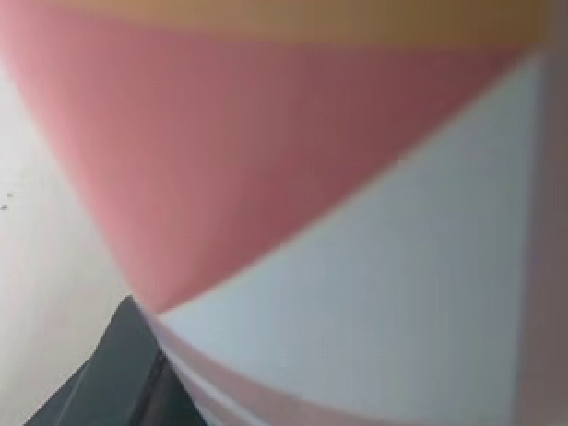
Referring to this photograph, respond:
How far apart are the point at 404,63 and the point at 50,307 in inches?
3.83

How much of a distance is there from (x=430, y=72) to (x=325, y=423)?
2.9 cm

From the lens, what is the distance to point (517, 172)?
42 millimetres

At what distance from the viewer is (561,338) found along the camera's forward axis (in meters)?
0.05

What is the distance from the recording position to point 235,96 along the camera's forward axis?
0.04 meters

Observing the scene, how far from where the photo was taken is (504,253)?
46 millimetres

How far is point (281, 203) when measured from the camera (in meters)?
0.05

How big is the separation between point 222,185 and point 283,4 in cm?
1.4

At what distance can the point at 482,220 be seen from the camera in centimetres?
4.4

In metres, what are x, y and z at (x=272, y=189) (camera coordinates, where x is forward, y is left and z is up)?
(0.048, 0.001, 0.002)

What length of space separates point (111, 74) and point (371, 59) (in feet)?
0.06

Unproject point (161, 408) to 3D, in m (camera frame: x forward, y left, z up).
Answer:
(0.064, 0.010, -0.017)

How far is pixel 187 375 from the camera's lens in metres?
0.06

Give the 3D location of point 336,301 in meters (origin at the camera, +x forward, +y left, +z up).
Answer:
(0.052, -0.004, -0.006)

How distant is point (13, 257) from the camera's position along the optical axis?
0.13 metres

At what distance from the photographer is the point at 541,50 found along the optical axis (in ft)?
0.12
